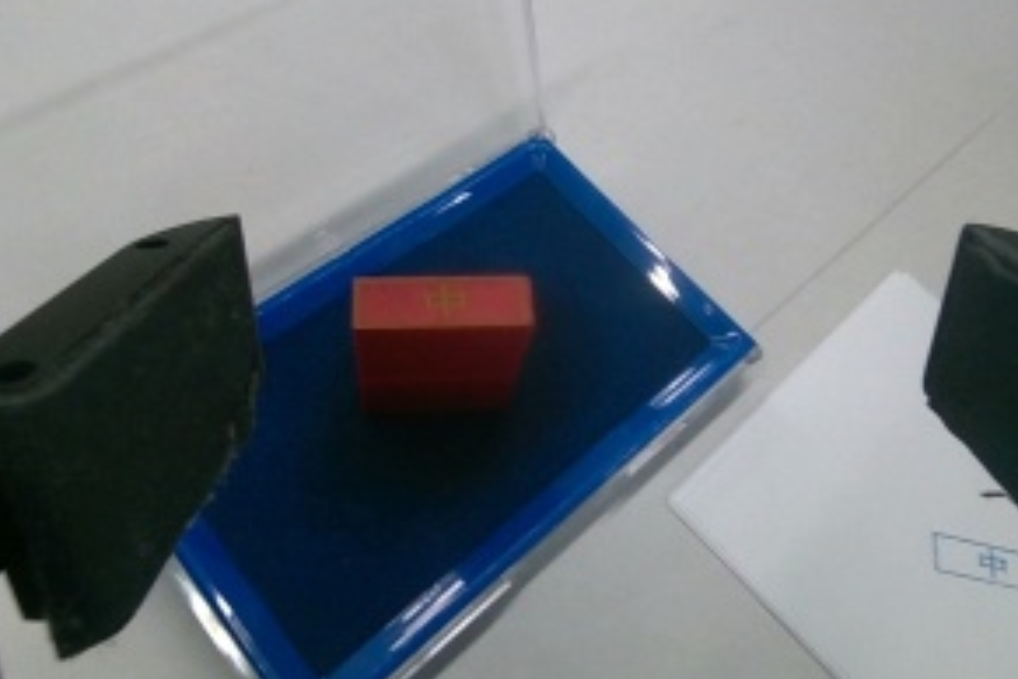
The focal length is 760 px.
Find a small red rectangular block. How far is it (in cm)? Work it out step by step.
Location: (442, 337)
Edge pixels: (355, 346), (533, 340)
Size in pixels = √((533 − 355)² + (346 − 340)²) = 178 px
Physical size ≈ 3.3 cm
Distance from the camera = focal length × physical size ÷ size in pixels = 760 × 3.3 ÷ 178 = 14.1 cm
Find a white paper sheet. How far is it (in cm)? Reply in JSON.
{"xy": [883, 551], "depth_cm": 18.7}
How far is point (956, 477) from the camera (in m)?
0.20
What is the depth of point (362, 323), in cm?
13.2
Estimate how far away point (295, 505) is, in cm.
15.7
